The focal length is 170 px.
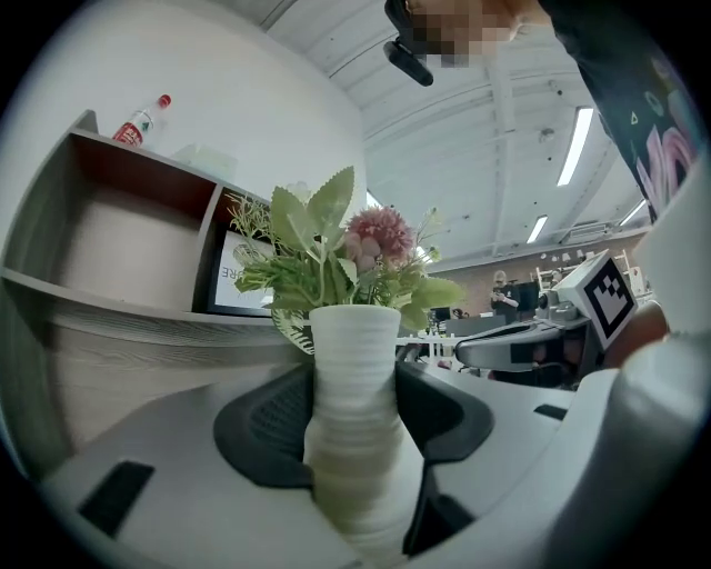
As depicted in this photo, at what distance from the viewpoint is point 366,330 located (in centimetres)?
7.8

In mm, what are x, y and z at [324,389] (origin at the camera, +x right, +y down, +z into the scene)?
(-16, 57, 79)

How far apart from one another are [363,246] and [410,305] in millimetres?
50

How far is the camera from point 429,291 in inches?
4.23

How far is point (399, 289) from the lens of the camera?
0.103 meters

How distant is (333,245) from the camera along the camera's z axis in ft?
0.322

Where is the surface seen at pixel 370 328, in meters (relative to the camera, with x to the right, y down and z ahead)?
(0.007, 0.022, 0.078)

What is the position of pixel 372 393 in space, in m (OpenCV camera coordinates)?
(0.009, 0.057, 0.076)

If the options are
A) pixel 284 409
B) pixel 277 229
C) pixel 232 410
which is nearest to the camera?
pixel 232 410

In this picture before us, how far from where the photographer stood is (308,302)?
98mm

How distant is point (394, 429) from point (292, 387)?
0.060 m

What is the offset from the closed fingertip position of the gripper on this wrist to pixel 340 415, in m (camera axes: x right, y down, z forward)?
(-0.016, 0.016, -0.036)

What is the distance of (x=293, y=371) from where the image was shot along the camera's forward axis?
7.7 cm

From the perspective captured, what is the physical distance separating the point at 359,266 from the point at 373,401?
75 millimetres

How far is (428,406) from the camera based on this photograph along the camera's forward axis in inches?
2.38

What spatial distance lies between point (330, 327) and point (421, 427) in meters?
0.067

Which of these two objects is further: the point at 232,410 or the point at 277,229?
the point at 277,229

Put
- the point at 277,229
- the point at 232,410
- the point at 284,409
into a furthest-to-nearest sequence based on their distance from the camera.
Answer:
the point at 277,229 > the point at 284,409 > the point at 232,410

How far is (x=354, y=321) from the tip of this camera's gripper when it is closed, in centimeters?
4.8

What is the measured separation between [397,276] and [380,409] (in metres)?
0.077

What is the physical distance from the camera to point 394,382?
85mm

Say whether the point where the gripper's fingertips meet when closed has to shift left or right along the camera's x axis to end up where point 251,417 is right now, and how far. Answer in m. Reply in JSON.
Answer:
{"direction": "left", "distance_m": 0.042}

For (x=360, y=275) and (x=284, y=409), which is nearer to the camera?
(x=284, y=409)

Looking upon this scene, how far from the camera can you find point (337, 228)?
0.098 m

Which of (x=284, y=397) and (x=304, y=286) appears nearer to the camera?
(x=284, y=397)

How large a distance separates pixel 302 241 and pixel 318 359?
0.068m
